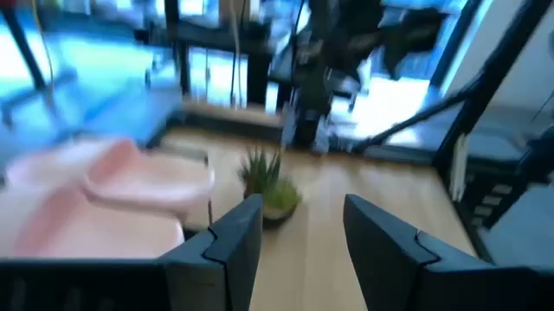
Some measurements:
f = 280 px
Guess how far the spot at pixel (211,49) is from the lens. 977 mm
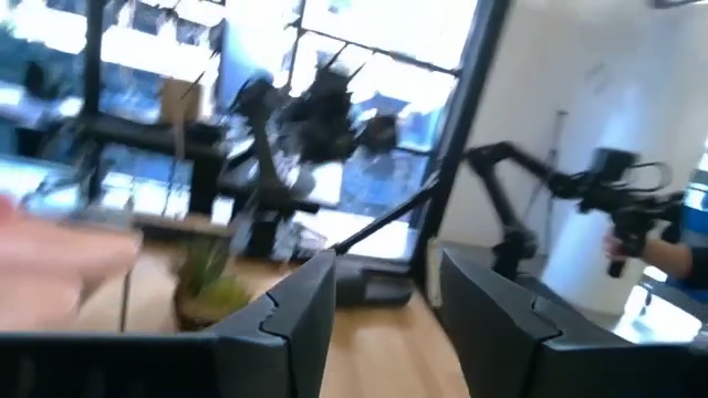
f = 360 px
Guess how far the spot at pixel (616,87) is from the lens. 2513 mm
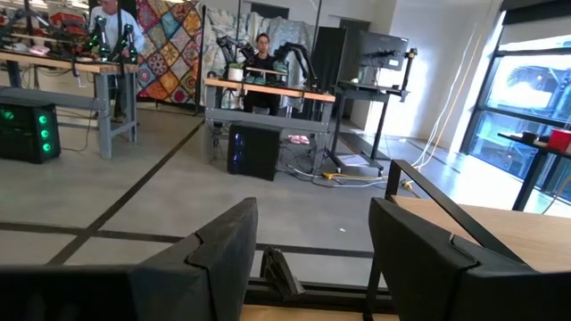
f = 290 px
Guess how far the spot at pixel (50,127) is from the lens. 2833 mm
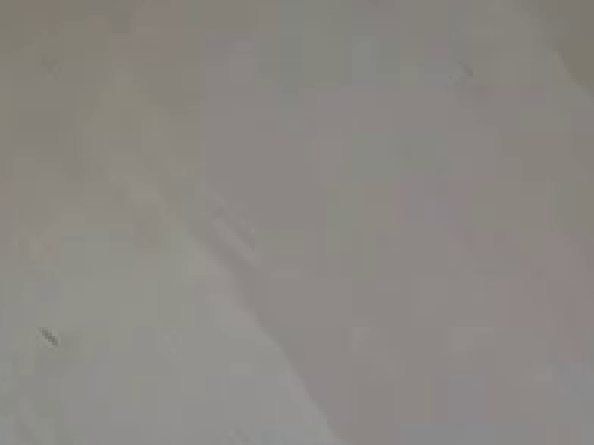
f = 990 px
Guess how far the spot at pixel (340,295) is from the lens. 203 mm
